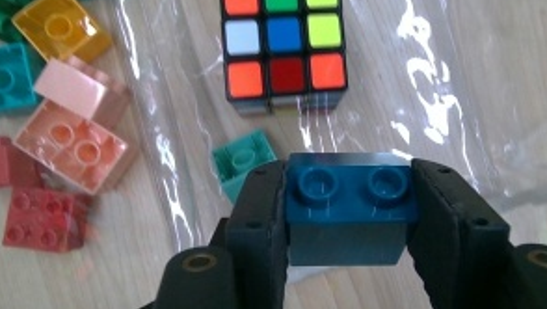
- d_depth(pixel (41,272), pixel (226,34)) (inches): 2
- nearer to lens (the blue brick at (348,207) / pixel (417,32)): blue brick at (348,207)
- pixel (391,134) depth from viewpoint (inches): 9
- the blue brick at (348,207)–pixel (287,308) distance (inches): 6
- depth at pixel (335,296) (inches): 9
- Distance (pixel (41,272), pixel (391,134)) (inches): 8
